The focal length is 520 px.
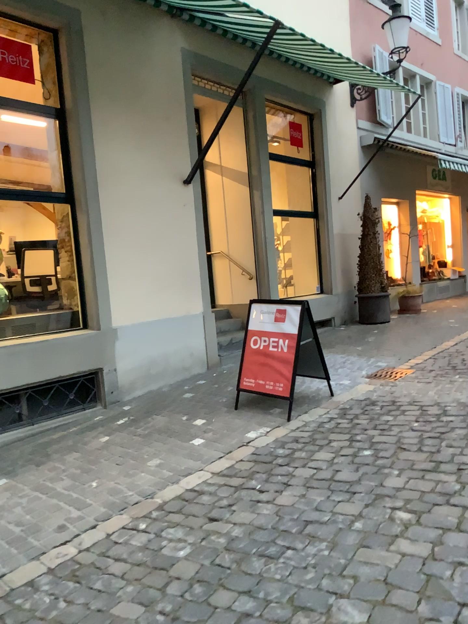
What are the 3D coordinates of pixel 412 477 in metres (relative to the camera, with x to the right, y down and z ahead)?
(1.03, 1.00, 2.98)

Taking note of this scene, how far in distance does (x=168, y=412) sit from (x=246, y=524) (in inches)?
87.2

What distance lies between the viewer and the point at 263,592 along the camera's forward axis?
2152 millimetres

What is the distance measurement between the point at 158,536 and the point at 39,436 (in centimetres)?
215

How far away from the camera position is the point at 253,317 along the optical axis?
4.85m

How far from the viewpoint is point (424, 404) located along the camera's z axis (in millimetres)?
4301

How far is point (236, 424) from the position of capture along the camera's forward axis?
4.45 metres

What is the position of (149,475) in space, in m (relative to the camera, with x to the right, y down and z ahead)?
(-0.59, 1.18, 3.59)

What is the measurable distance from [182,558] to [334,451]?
4.77ft

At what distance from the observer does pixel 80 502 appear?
3287 mm

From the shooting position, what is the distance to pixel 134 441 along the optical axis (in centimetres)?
423

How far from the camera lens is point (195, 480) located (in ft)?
11.3

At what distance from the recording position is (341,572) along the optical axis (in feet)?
7.22

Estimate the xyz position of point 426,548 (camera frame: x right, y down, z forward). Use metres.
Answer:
(0.85, 1.07, 2.28)

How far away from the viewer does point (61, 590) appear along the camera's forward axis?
7.95ft

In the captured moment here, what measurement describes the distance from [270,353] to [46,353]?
6.85 feet
